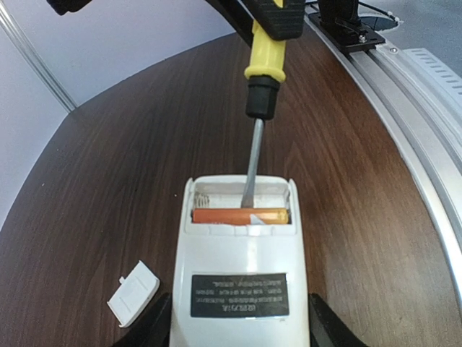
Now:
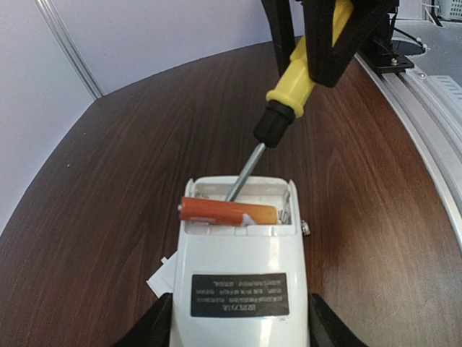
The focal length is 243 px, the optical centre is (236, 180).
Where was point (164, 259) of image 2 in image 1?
[121, 279]
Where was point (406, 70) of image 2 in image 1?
[376, 46]
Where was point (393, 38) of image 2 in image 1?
[360, 15]
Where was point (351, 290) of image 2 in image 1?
hidden
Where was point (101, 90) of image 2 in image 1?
[74, 102]
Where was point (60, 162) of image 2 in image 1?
[36, 182]
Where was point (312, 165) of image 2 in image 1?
[268, 165]
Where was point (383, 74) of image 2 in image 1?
[351, 54]
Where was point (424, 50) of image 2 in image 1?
[396, 24]
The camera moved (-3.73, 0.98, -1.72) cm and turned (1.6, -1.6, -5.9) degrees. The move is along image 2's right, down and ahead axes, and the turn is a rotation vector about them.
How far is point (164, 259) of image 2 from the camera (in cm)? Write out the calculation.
In image 1: (121, 279)
Lens distortion: too large to triangulate
Depth: about 19.4 cm
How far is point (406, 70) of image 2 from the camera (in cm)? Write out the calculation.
In image 1: (376, 46)
Lens distortion: too large to triangulate
Depth: about 26.9 cm
